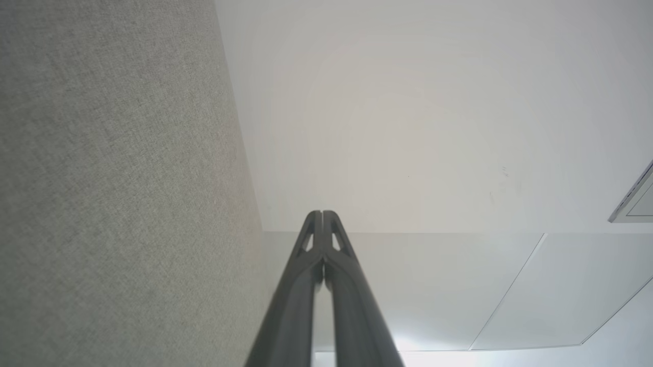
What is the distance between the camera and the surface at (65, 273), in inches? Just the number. 4.8
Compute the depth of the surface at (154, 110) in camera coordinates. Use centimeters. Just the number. 18.5
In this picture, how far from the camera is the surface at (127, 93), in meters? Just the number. 0.159
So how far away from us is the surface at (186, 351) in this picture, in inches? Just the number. 8.9
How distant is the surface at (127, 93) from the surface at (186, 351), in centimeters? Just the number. 22.8
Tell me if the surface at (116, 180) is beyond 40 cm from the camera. No
